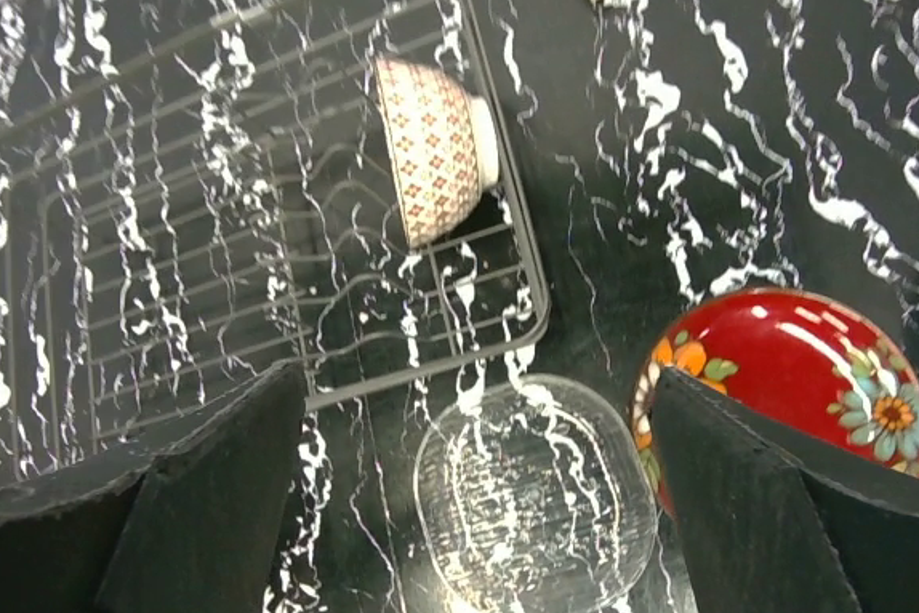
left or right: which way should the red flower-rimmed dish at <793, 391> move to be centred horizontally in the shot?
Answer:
left
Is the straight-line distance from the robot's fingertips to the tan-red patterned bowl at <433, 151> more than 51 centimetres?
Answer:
no
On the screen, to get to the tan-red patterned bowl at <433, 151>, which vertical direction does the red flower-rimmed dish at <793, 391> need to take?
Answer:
up
